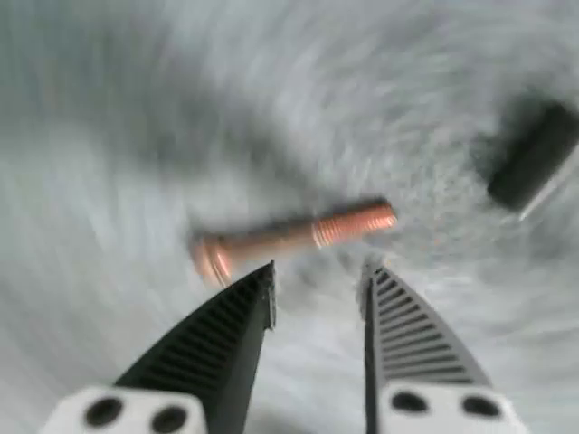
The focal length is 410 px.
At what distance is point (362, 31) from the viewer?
11.6 centimetres

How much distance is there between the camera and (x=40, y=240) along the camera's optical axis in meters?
0.16

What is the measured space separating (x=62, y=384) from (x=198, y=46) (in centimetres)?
17.4

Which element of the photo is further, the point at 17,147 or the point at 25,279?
the point at 25,279

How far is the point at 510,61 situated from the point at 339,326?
11.5 centimetres

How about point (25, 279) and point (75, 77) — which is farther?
point (25, 279)

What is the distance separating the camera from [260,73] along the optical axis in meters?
0.12

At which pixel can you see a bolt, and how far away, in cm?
(294,237), 15.0 cm

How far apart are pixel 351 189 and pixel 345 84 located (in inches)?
1.38

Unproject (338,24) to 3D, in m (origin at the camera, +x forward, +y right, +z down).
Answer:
(0.116, 0.014, -0.054)

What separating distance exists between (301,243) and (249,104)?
54 mm

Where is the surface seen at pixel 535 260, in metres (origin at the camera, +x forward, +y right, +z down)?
(0.152, 0.091, 0.017)

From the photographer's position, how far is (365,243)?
0.15 metres

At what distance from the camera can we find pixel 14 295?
170 mm

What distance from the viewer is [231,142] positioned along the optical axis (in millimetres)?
133

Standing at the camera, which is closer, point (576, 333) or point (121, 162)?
point (121, 162)

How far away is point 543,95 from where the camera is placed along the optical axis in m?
0.12

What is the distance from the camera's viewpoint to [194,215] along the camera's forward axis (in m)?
0.15
